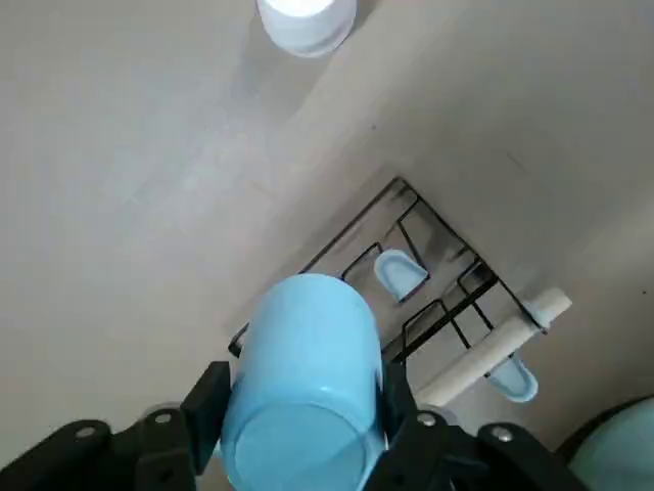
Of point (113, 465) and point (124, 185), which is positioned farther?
point (124, 185)

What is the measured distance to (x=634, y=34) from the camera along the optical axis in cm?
31.2

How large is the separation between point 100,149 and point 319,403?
1.043ft

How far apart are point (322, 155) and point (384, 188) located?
0.061m

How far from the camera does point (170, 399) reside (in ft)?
1.339

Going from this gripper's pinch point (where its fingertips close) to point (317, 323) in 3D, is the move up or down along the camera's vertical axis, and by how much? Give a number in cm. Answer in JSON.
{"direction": "up", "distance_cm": 2.3}

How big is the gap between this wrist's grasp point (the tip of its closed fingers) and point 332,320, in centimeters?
2.5

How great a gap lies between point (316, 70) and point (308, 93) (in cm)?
1.9

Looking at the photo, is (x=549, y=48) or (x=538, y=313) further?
(x=549, y=48)

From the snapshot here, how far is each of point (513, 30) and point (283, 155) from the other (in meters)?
0.209

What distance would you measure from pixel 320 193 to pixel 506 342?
205 millimetres

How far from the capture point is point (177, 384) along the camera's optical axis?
15.84 inches

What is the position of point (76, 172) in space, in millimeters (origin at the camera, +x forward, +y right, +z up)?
(342, -220, 69)

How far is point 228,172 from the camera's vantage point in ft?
1.124

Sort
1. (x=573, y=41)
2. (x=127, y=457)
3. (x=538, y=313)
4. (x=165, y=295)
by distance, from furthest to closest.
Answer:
(x=165, y=295), (x=573, y=41), (x=538, y=313), (x=127, y=457)

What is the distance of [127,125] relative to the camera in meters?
0.331

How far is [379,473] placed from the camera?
7.8 centimetres

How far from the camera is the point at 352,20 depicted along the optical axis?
11.92 inches

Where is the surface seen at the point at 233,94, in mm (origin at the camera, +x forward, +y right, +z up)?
(325, -78, 129)

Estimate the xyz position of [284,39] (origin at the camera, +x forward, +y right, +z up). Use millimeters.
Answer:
(291, -33, 156)

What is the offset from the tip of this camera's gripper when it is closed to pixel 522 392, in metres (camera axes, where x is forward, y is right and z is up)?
(0.062, 0.116, -0.028)

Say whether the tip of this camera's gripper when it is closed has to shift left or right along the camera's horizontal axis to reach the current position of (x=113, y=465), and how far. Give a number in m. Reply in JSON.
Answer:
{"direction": "left", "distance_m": 0.044}

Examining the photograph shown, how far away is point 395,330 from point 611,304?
8.23 inches

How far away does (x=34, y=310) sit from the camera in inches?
14.95

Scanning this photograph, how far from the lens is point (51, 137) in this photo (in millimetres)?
334

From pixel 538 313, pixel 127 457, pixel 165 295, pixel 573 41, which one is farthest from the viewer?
pixel 165 295

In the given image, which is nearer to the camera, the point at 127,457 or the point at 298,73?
the point at 127,457
